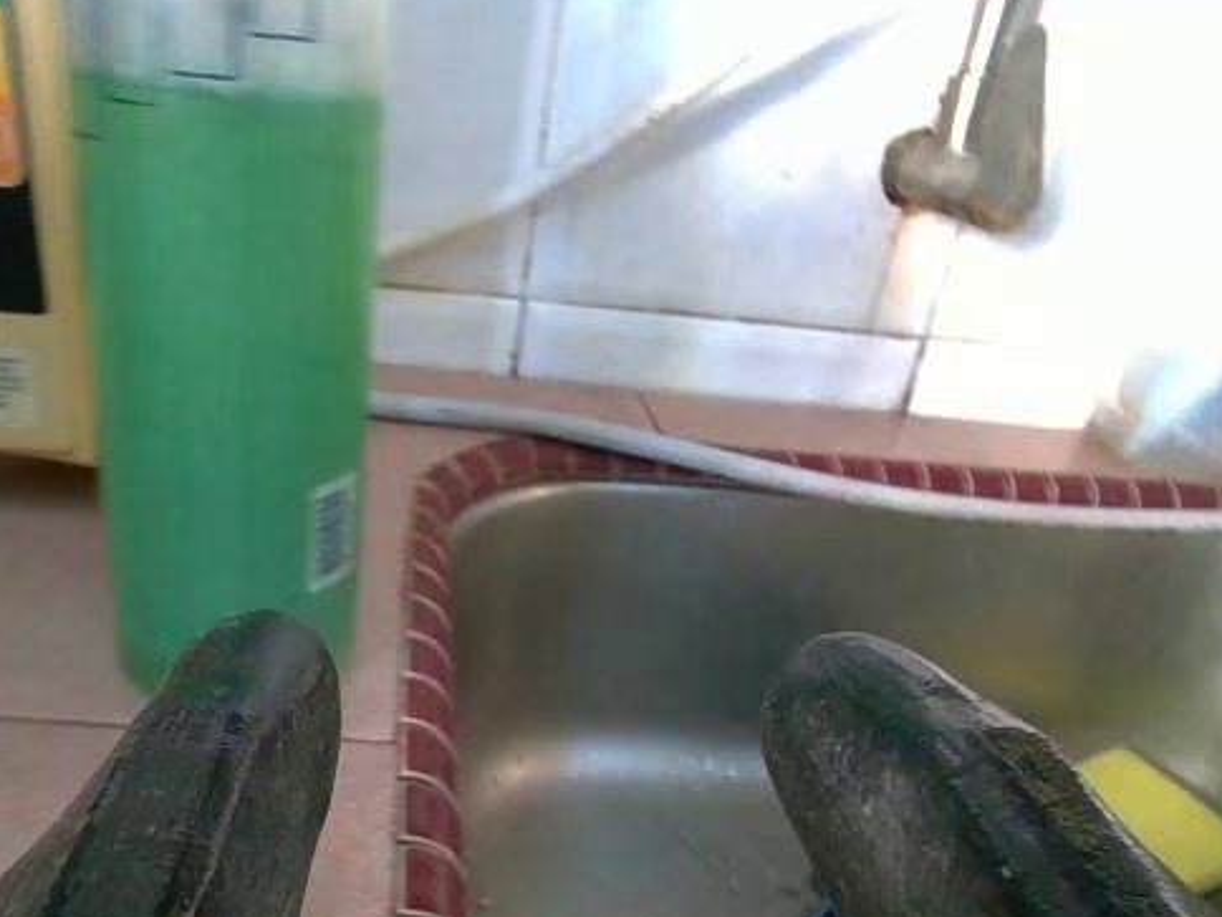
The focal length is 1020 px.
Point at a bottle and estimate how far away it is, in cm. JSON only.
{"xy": [233, 362], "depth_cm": 19.8}
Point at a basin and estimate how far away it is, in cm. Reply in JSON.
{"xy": [680, 766], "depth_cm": 46.0}
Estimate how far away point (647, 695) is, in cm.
44.8
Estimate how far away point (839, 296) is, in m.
0.464
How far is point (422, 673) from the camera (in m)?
0.265
